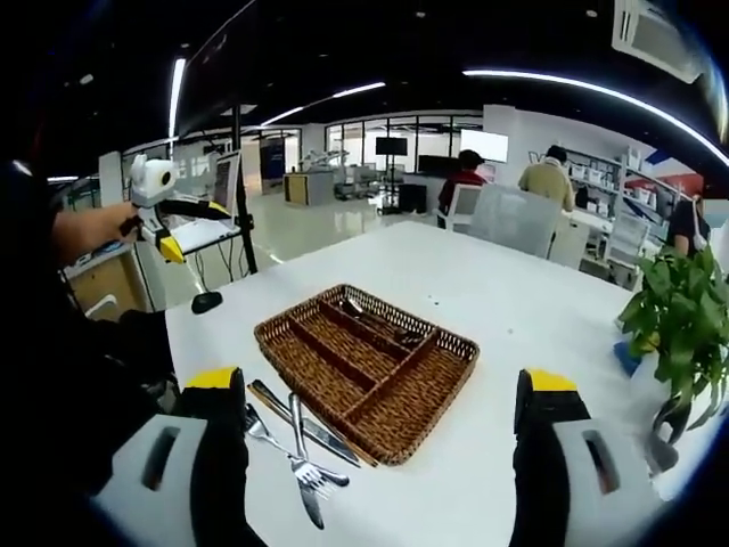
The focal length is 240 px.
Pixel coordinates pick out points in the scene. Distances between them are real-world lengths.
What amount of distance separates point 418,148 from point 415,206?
2.086 metres

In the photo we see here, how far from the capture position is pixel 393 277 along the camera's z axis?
2.364 ft

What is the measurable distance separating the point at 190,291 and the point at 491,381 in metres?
2.727

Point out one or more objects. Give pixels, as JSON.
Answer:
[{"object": "potted plant", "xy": [680, 313]}]

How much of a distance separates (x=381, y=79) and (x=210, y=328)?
5.056 m

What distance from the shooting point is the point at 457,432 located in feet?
0.919

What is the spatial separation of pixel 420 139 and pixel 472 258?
19.573 ft

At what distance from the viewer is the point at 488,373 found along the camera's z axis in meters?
0.382

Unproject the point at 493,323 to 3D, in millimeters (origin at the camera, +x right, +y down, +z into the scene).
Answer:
(275, 139, 516)

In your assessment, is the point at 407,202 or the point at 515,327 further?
the point at 407,202

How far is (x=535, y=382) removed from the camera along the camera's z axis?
3.00 inches

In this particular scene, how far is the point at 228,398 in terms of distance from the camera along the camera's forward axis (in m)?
0.071

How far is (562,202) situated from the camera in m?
1.696

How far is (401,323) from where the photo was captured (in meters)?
0.497

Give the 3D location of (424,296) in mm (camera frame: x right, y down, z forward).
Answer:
(121, 85, 627)

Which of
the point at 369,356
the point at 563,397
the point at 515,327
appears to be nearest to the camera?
the point at 563,397

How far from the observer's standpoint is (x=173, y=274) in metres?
2.265

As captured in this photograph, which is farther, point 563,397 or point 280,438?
point 280,438
